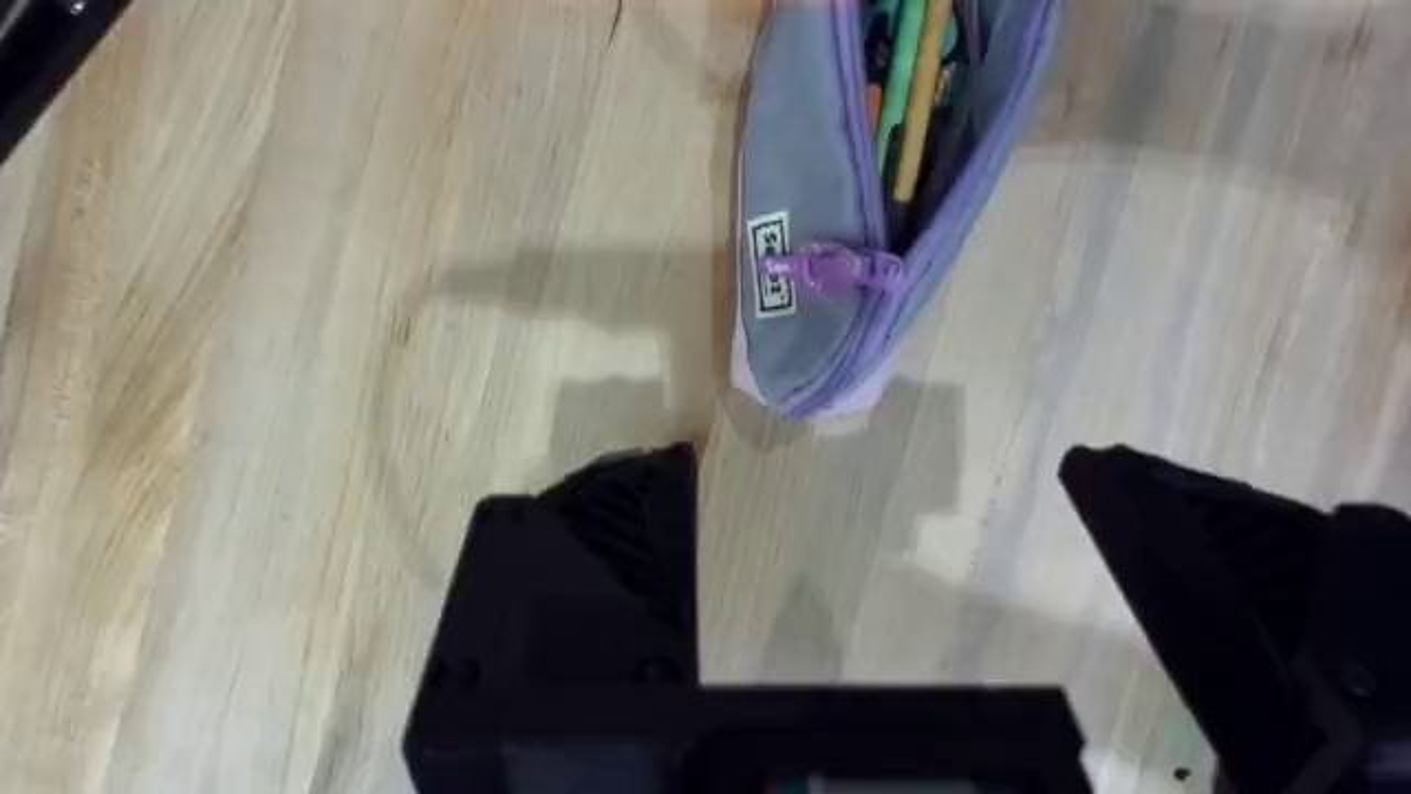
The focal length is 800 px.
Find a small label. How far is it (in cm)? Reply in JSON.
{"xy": [777, 305], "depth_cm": 31.5}
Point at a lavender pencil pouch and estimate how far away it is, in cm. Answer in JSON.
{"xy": [845, 265], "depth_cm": 28.1}
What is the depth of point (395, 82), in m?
0.361
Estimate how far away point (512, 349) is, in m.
0.370
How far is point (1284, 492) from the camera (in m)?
0.388
